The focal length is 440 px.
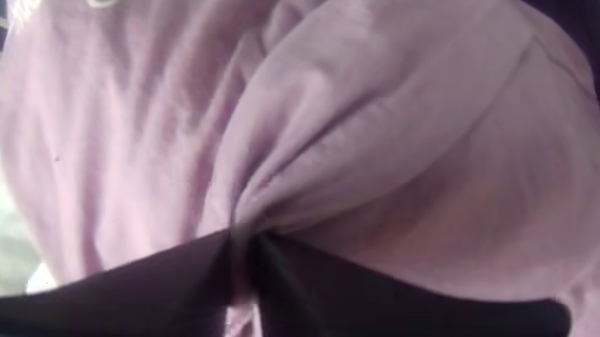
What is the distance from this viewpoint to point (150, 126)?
0.389ft

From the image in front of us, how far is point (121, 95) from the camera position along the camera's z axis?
0.123 metres

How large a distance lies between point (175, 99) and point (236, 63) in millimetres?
20

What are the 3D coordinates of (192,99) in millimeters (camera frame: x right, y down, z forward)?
(-30, -19, 118)

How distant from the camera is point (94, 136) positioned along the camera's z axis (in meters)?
0.128

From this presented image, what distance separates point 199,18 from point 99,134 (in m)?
0.049

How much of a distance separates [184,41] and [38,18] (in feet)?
0.217

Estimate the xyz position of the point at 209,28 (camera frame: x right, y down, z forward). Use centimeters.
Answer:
(-2.7, -4.2, 12.5)

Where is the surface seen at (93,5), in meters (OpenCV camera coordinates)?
(-0.070, -0.055, 0.130)

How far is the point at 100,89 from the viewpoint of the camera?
12.5cm

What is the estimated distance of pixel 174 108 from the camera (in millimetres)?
118

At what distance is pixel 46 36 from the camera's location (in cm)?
13.2

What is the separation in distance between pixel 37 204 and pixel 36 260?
0.215 feet

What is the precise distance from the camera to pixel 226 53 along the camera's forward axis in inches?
4.92

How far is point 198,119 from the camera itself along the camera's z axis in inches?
4.61

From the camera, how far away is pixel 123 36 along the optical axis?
0.127 meters
